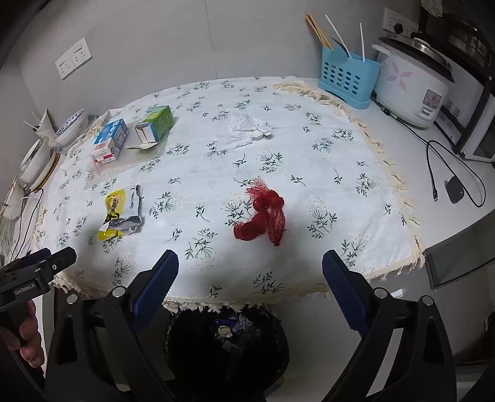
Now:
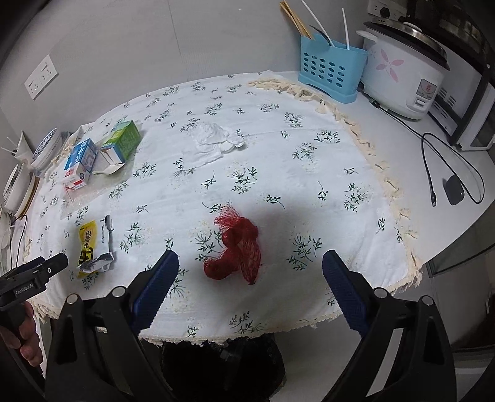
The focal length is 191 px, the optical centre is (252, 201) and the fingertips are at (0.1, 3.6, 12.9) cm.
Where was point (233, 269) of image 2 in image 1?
[260, 232]
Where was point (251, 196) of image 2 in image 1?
[277, 175]
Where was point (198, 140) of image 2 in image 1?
[232, 126]
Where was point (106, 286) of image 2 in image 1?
[129, 250]
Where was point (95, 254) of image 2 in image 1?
[123, 217]
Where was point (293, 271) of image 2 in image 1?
[312, 239]
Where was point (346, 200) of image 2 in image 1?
[357, 185]
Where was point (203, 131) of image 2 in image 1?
[235, 121]
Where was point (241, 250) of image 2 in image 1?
[269, 215]
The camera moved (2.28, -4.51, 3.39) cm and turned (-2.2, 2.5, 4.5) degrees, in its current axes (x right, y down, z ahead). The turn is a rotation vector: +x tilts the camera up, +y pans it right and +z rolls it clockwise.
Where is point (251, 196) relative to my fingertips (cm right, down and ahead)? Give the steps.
In image 1: (277, 175)
Lens distortion: small
Without the rotation = (277, 175) rotated by (2.2, -2.5, -4.5) degrees = (266, 166)
Parallax in y = 166 - 196 = -30 px
Pixels from centre = 166 - 201 = -35 px
Depth = (focal length * move down - pixels from centre * move ahead) / parallax = (191 * (-4.51) - (-35) * 3.39) / (-30) = (-861.41 - (-118.65)) / (-30) = -742.76 / (-30) = 24.8 cm
Right of the camera = (x - centre x) * depth / focal length = (251 - 252) * 24.8 / 191 = -0.1 cm
Down from the camera = (y - centre y) * depth / focal length = (196 - 201) * 24.8 / 191 = -0.6 cm
Offset = (right, down, depth) - fingertips = (-0.1, -0.6, 24.8) - (0.1, 3.6, 12.9) = (-0.2, -4.2, 11.9) cm
If I closed now, would that point be between the fingertips? no
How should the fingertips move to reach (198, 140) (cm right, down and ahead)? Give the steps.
In image 1: (232, 126)
Lens distortion: small
Without the rotation = (232, 126) rotated by (2.2, -2.5, -4.5) degrees = (217, 119)
Parallax in y = 119 - 140 = -21 px
Pixels from centre = 119 - 201 = -82 px
Depth = (focal length * move down - pixels from centre * move ahead) / parallax = (191 * (-4.51) - (-82) * 3.39) / (-21) = (-861.41 - (-277.98)) / (-21) = -583.43 / (-21) = 27.8 cm
Right of the camera ~ -8.3 cm
Down from the camera ~ -9.5 cm
Offset = (right, down, depth) - fingertips = (-8.3, -9.5, 27.8) - (0.1, 3.6, 12.9) = (-8.4, -13.1, 14.9) cm
If I closed now, would that point be between the fingertips? no
